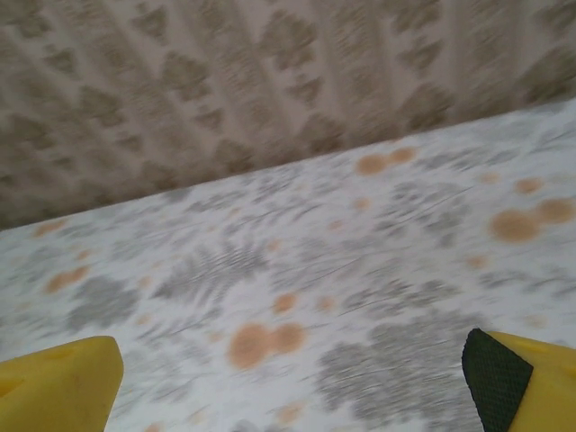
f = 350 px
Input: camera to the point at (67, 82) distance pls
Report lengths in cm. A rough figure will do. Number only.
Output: 47
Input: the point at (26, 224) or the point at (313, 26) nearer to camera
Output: point at (313, 26)
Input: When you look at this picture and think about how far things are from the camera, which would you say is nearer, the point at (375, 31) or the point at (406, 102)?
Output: point at (375, 31)
